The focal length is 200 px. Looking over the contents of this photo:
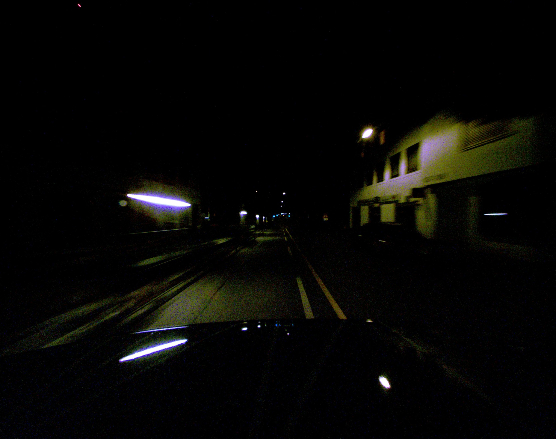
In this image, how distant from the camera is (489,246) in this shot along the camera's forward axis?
7.66 m

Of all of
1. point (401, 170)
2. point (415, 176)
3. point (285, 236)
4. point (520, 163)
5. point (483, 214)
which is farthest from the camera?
point (285, 236)

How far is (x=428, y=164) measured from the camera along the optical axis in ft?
32.8

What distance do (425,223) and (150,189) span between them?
21.9 m

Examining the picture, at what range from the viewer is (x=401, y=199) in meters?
13.0

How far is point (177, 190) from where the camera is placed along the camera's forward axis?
2307 cm

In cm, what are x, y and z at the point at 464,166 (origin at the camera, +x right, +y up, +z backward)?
(761, 224, -799)

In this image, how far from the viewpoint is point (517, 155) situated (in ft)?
20.4

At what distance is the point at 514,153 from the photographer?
6.30 meters

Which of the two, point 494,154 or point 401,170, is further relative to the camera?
point 401,170

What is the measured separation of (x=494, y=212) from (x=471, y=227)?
890 mm

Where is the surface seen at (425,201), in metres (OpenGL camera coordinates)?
(8.12, 1.13, -10.86)

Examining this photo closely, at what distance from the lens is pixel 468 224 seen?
1016 centimetres

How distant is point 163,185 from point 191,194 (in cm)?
624

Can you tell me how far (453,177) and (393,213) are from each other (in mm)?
5691

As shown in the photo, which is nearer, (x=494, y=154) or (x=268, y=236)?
(x=494, y=154)

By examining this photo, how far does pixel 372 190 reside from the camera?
673 inches

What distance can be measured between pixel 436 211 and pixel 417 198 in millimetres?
1164

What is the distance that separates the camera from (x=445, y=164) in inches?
352

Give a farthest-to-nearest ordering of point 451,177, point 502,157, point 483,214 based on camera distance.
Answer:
point 451,177
point 483,214
point 502,157

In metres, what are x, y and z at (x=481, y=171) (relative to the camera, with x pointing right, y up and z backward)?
(7.62, 1.89, -7.34)

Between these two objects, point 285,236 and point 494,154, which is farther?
point 285,236

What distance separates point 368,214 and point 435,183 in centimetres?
848
